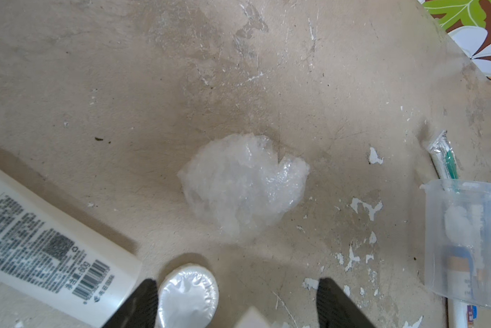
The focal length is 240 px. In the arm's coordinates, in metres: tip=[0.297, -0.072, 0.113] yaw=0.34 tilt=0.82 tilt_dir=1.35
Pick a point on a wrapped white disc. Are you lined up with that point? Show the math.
Wrapped white disc: pixel (188, 302)
Where the gripper would land if lowered vertically: (174, 253)
Gap right in the picture ≈ 0.012 m
Gap up in the picture ≈ -0.034 m
Picture right, in the arm's axes = (cos(yaw), sin(yaw)) = (cos(0.34), sin(0.34)) = (0.943, 0.333)
Picture up, in the arm's axes = (-sin(yaw), cos(yaw)) = (-0.333, 0.943)
Move = gap right × picture right + gap up × picture up = 0.012 × (0.943, 0.333) + (-0.034) × (-0.333, 0.943) = (0.023, -0.028) m
Target = tip + move = (0.297, -0.072) + (0.023, -0.028) = (0.320, -0.100) m
Length of the move = √(0.023² + (-0.028)²) = 0.036 m
Lined up (within 0.02 m)? 0.036 ≥ 0.02, so no
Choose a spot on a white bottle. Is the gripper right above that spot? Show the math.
White bottle: pixel (11, 235)
Where the gripper would land if lowered vertically: (174, 253)
Gap right in the picture ≈ -0.090 m
Gap up in the picture ≈ 0.018 m
Picture right, in the arm's axes = (cos(yaw), sin(yaw)) = (cos(0.34), sin(0.34)) = (0.943, 0.333)
Picture up, in the arm's axes = (-sin(yaw), cos(yaw)) = (-0.333, 0.943)
Move = gap right × picture right + gap up × picture up = -0.090 × (0.943, 0.333) + 0.018 × (-0.333, 0.943) = (-0.091, -0.013) m
Target = tip + move = (0.297, -0.072) + (-0.091, -0.013) = (0.206, -0.085) m
Length of the move = √((-0.091)² + (-0.013)²) = 0.092 m
Lined up (within 0.02 m)? 0.092 ≥ 0.02, so no
